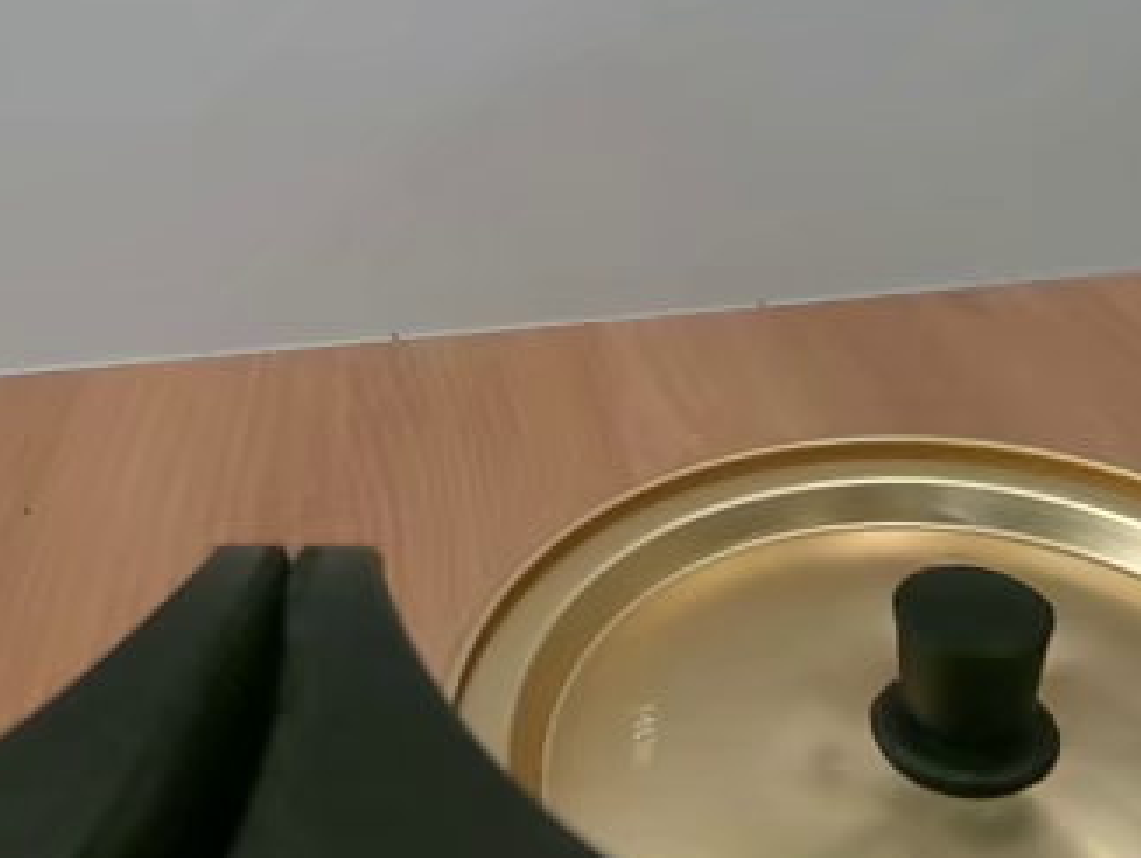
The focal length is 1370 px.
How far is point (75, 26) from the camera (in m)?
0.45
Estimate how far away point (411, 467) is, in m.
0.43
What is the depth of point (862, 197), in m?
0.49
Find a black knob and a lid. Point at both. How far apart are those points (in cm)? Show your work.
Black knob: at (964, 723), depth ≈ 20.0 cm
Lid: at (1135, 817), depth ≈ 19.6 cm
Offset in the image plane ≈ 2.7 cm
Depth offset = 20.0 − 19.6 = 0.4 cm
Straight-line distance = √(offset in the image plane² + depth offset²) = √(2.7² + 0.4²) = 2.7 cm
